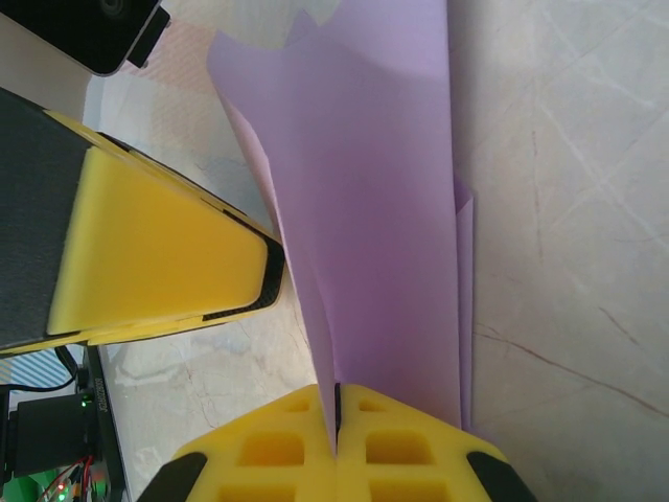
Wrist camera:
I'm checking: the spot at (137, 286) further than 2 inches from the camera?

Yes.

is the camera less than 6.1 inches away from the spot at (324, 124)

Yes.

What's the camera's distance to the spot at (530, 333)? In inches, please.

2.8 inches.

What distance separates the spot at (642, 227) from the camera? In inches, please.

2.3 inches.

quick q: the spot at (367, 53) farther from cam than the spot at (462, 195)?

Yes.

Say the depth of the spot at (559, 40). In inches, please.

2.7 inches.

